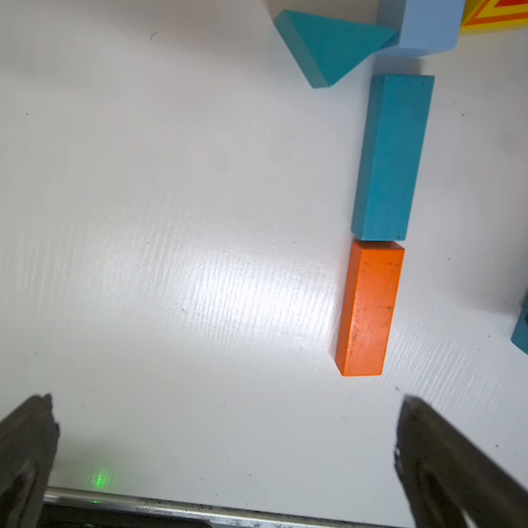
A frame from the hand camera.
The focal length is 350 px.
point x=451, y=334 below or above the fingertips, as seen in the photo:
above
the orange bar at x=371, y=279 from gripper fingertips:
158 millimeters
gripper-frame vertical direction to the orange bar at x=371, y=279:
down
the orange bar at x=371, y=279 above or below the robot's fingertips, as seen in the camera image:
above
